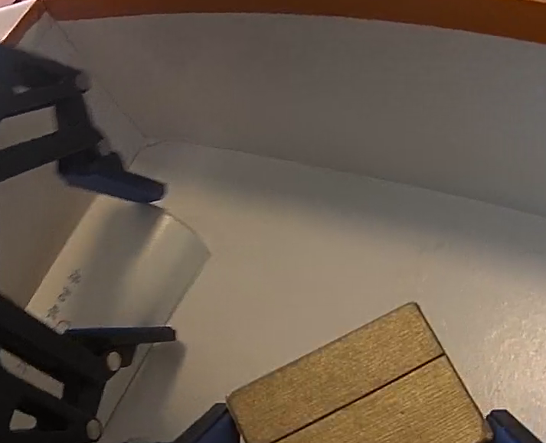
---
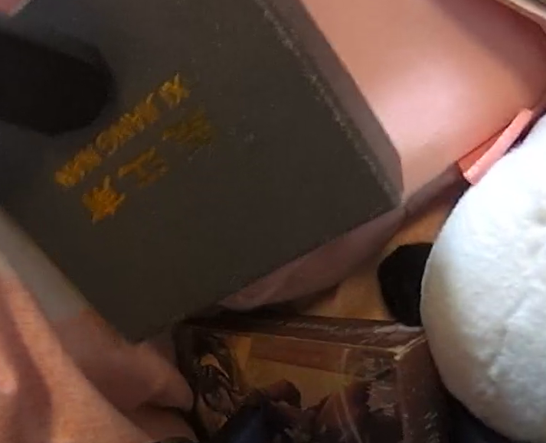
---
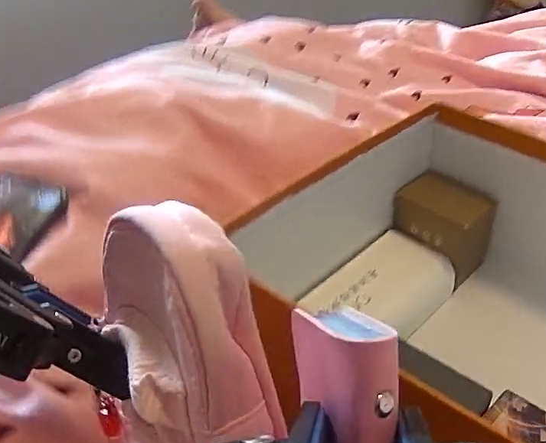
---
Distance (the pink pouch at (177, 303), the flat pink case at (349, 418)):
0.063 meters
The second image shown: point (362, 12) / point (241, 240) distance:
0.074 meters
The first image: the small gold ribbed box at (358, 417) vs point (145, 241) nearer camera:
the small gold ribbed box at (358, 417)
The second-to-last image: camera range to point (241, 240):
0.114 meters
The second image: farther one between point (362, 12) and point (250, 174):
point (362, 12)
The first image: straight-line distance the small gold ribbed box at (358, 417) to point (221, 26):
0.150 meters
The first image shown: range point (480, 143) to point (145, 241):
0.158 meters
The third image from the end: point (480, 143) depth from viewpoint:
0.200 meters
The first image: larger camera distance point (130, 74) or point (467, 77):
point (130, 74)
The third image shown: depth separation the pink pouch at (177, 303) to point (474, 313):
0.209 meters
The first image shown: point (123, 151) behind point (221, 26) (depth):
0.105 meters
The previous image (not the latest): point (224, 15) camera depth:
0.096 meters
